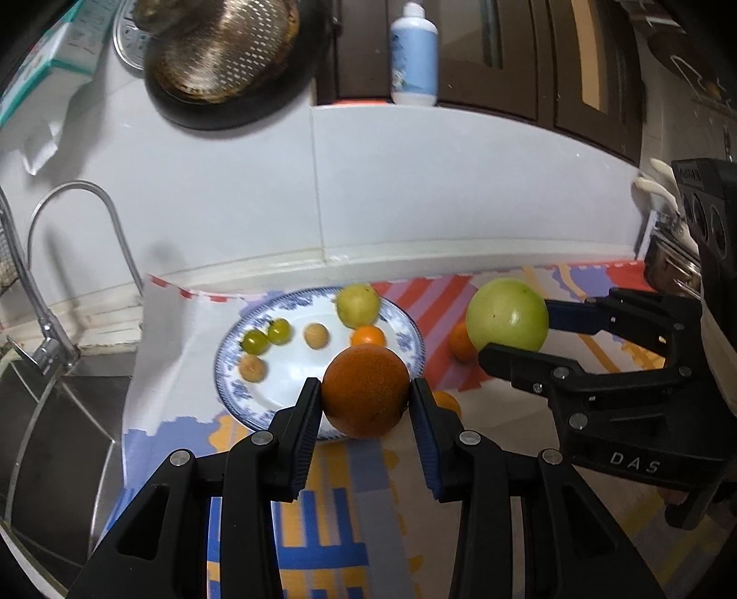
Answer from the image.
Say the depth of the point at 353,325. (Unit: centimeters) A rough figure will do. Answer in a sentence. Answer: The distance between the lens and the point at 353,325 is 31 cm.
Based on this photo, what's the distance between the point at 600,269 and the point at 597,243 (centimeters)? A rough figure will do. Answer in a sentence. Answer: The distance from the point at 600,269 to the point at 597,243 is 5 cm.
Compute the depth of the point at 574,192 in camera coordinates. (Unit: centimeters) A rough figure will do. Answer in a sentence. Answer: The z-distance from the camera to the point at 574,192 is 35 cm.
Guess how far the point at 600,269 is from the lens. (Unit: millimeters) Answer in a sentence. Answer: The point at 600,269 is at a depth of 421 mm.
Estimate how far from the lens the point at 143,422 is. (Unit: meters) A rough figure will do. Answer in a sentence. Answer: The point at 143,422 lies at roughly 0.22 m from the camera.
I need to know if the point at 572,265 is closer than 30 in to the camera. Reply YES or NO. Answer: YES.
